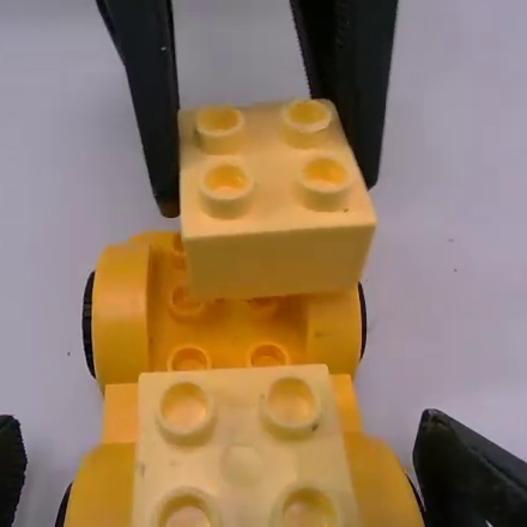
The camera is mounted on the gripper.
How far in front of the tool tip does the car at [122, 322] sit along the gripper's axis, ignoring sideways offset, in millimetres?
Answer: 12 millimeters
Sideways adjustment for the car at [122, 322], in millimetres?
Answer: left 20 millimeters
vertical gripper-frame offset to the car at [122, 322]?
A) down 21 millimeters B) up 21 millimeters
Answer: B)
